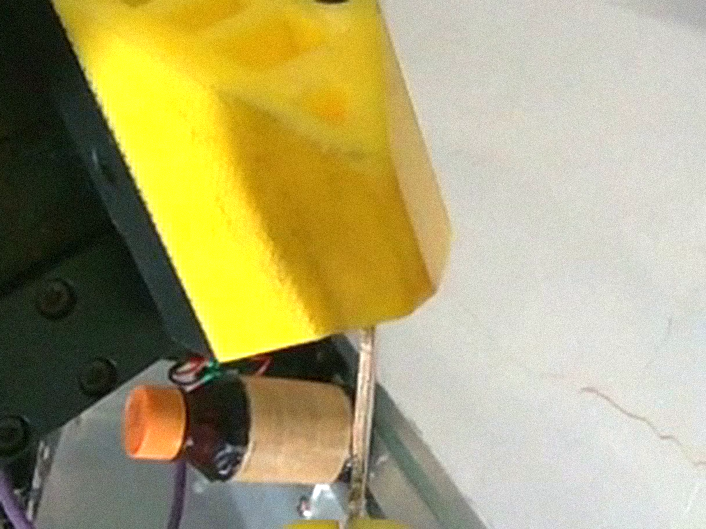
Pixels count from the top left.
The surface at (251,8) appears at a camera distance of 0.105 m.
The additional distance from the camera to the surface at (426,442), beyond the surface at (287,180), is 0.271 m.
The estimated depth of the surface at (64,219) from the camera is 0.140 m.
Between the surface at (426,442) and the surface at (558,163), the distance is 0.121 m.
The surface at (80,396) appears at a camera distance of 0.144 m.
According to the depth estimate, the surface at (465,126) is 0.373 m from the camera.
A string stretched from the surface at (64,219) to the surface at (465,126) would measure 0.255 m.
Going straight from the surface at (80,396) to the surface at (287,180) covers 0.072 m.
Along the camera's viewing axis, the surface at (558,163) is 0.319 m out.
